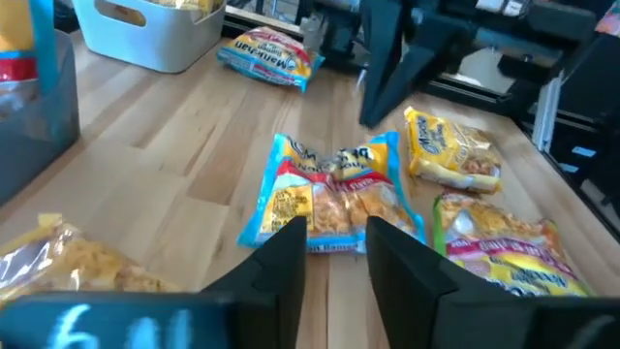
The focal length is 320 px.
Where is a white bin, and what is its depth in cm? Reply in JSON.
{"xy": [165, 45], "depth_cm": 37.5}
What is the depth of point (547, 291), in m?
0.244
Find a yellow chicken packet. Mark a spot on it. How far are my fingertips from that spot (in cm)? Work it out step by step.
Where the fingertips would meet: pixel (341, 232), depth ≈ 11.0 cm
Yellow chicken packet: pixel (455, 160), depth ≈ 36.2 cm
Ahead = object depth - fingertip depth = 36.2 - 11.0 = 25.2 cm
Right of the fingertips ≈ 15.6 cm
Down from the fingertips ≈ -3.8 cm
Total distance = sqrt(ahead^2 + right^2 + down^2) = sqrt(25.2^2 + 15.6^2 + (-3.8)^2) = 29.9 cm
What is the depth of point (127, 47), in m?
0.377
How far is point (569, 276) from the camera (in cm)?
25.7
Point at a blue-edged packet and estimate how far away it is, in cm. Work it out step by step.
Location: (269, 57)
Edge pixels: (234, 39), (311, 77)
Span in pixels = sqrt((311 - 234)^2 + (77 - 39)^2) = 86 px
True span ≈ 12.1 cm
Depth = focal length * true span / span in pixels = 320 * 12.1 / 86 = 45.0 cm
